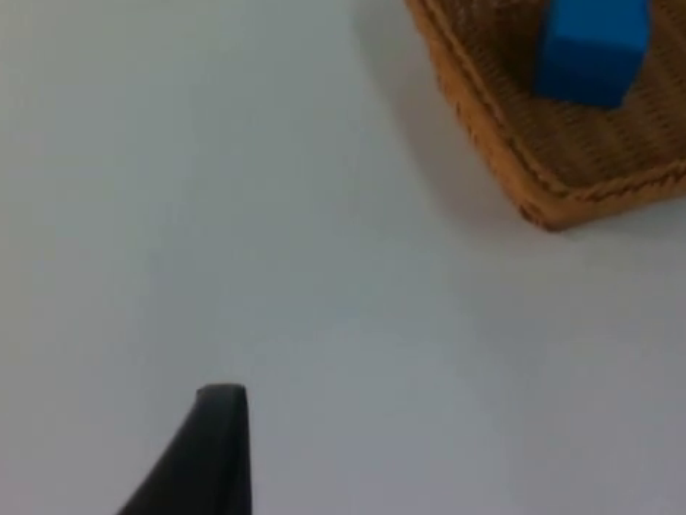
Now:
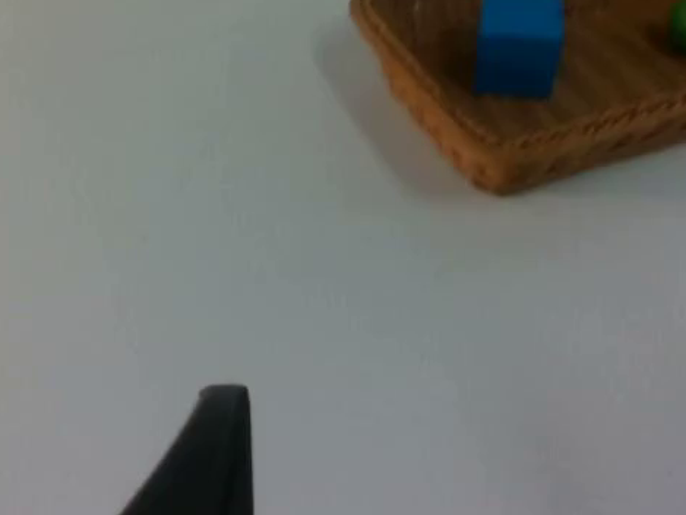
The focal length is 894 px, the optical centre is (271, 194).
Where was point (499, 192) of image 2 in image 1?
[553, 228]
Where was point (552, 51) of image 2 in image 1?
[631, 62]
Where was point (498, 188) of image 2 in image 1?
[552, 225]
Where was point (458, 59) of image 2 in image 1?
[517, 45]
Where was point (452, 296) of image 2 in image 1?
[491, 350]
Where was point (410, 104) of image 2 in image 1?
[459, 102]
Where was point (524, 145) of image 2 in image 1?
[593, 195]
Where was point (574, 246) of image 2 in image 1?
[630, 296]
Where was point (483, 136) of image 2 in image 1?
[547, 180]
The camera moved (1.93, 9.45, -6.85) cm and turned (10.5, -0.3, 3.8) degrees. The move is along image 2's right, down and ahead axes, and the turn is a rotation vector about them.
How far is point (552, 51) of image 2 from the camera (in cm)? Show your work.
Same point in image 1: (631, 62)
Lens distortion: small
Without the rotation = (631, 62) rotated by (-10.5, 0.3, -3.8) degrees = (628, 203)
Parallax in y = 203 − 51 = 152 px
Pixels from centre = 203 − 194 = 9 px
Depth = (focal length × move down − pixels from centre × move ahead) / parallax = (894 × 9.45 − 9 × (-6.85)) / 152 = (8448.3 − (-61.65)) / 152 = 8509.95 / 152 = 56.0 cm
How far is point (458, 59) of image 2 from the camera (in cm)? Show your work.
Same point in image 1: (517, 45)
Lens distortion: small
Without the rotation = (517, 45) rotated by (-10.5, 0.3, -3.8) degrees = (513, 194)
Parallax in y = 194 − 59 = 135 px
Pixels from centre = 194 − 194 = 0 px
Depth = (focal length × move down − pixels from centre × move ahead) / parallax = (894 × 9.45 − 0 × (-6.85)) / 135 = (8448.3 − 0) / 135 = 8448.3 / 135 = 62.6 cm
